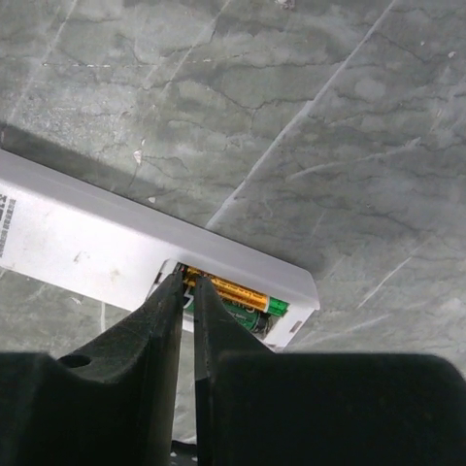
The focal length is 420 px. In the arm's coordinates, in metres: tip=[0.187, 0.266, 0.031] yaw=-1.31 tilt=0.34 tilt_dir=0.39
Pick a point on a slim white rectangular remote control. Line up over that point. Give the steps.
Slim white rectangular remote control: at (77, 238)
Where the gripper would land: (192, 248)
Gap right in the picture ≈ -0.038 m
Gap up in the picture ≈ 0.018 m
Picture right, in the arm's axes = (cos(yaw), sin(yaw)) = (cos(-1.31), sin(-1.31)) = (0.258, -0.966)
Picture up, in the arm's axes = (-sin(yaw), cos(yaw)) = (0.966, 0.258)
Move = gap right × picture right + gap up × picture up = -0.038 × (0.258, -0.966) + 0.018 × (0.966, 0.258) = (0.008, 0.041) m
New position = tip + move = (0.187, 0.266) + (0.008, 0.041) = (0.195, 0.307) m
Distance to move = √(0.008² + 0.041²) = 0.042 m
Already lined up (within 0.02 m)? 0.042 ≥ 0.02, so no
